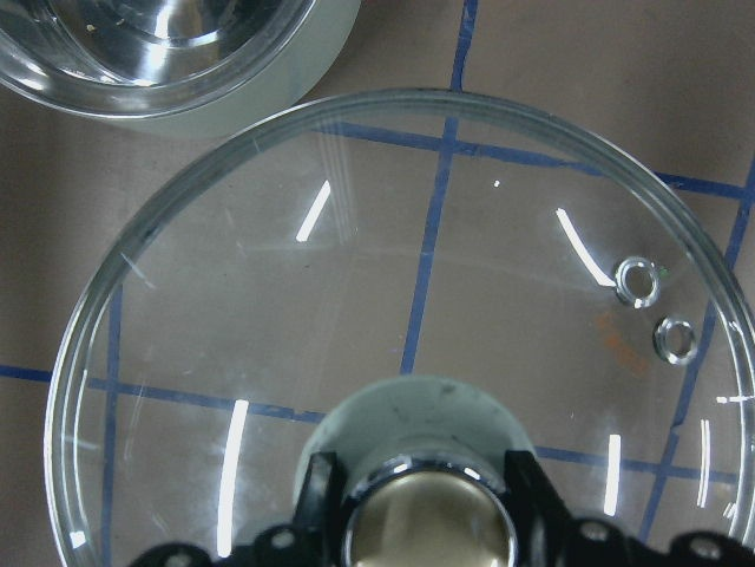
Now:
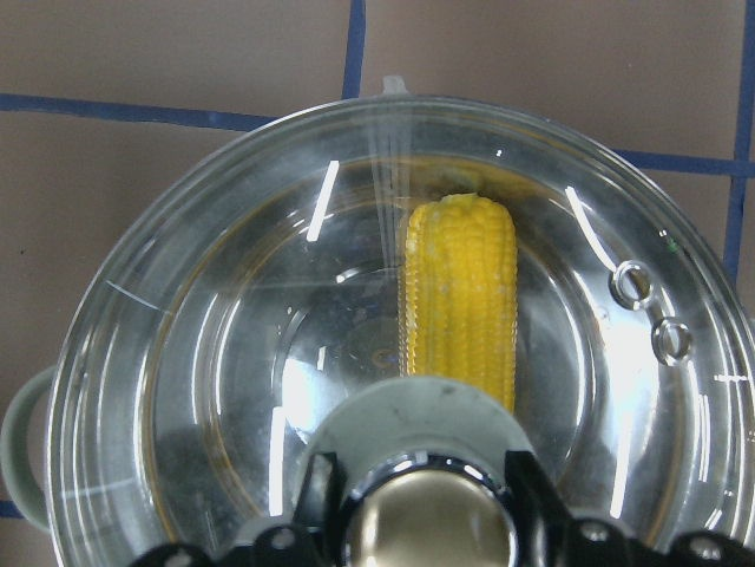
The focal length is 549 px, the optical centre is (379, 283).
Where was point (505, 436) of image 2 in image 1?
moved
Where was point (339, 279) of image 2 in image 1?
out of view
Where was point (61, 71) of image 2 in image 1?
out of view
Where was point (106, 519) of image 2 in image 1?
out of view
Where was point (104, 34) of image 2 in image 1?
out of view
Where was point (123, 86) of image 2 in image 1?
out of view
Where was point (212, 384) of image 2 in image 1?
out of view
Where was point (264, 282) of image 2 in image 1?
out of view
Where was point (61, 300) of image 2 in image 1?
out of view
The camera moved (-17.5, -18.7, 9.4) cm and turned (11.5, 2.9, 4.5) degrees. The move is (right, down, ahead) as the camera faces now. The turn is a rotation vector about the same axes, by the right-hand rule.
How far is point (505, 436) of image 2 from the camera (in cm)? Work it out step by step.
In image 1: it moved, so can't triangulate
Depth by eye ≈ 15.0 cm
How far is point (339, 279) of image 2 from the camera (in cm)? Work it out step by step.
In image 1: out of view, so can't triangulate
Depth by eye ≈ 27.7 cm
